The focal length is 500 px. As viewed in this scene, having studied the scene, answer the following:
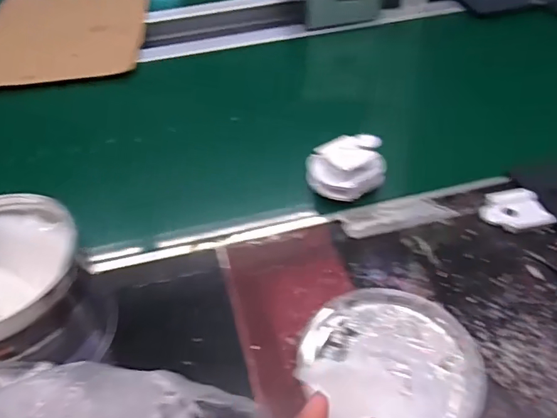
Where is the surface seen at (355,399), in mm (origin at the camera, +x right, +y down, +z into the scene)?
(53, 131, 347)

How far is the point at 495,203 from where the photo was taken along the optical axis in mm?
494

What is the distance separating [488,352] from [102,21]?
2.625ft

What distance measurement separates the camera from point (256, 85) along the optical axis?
2.794 feet

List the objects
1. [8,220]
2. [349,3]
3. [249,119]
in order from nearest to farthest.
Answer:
[8,220] → [349,3] → [249,119]

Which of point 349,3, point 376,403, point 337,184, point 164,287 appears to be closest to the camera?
point 376,403

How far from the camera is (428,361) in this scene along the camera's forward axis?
38.6cm

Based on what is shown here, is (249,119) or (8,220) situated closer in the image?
(8,220)

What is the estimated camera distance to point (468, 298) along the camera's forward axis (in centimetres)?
42.5

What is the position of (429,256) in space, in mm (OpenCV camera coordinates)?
(137, 43, 458)

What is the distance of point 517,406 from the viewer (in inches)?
14.16

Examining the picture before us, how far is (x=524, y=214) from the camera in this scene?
479mm

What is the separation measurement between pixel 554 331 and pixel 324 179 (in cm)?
24.1

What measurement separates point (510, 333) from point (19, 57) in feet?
2.647

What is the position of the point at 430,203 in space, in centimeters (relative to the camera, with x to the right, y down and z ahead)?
(15.4, -0.5, 50.8)

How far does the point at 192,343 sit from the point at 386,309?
0.534ft

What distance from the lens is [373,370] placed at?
36.5 cm

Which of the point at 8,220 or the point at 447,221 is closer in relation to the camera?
the point at 8,220

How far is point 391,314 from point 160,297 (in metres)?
0.200

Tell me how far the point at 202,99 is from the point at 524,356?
609 mm

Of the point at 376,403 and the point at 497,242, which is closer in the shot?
the point at 376,403

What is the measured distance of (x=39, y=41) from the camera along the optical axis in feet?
2.785

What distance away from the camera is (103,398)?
30.3 centimetres
